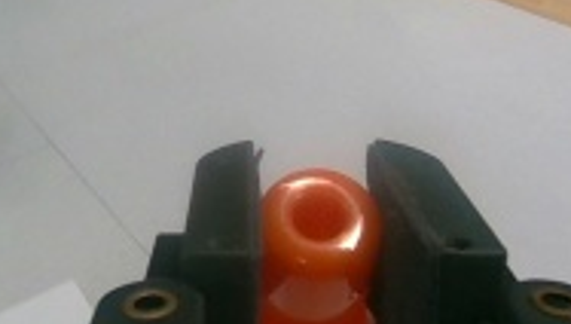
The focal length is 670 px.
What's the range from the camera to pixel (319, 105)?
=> I'd estimate 35.4 centimeters.
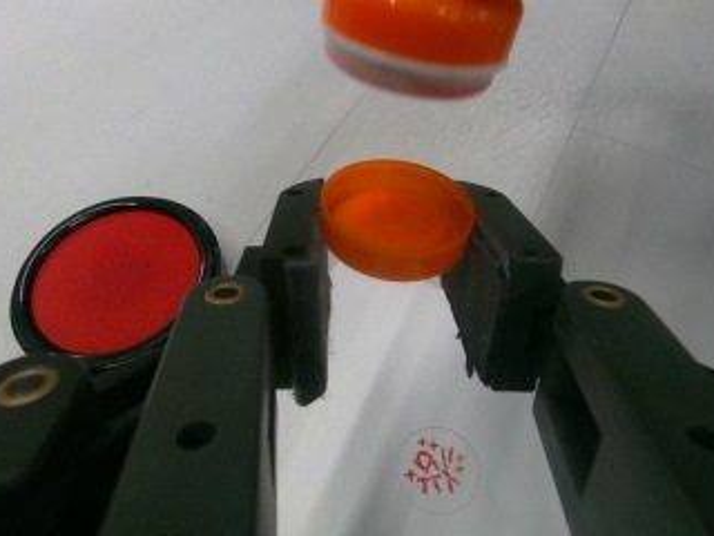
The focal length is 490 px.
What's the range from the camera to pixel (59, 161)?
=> I'd estimate 20.7 centimeters.
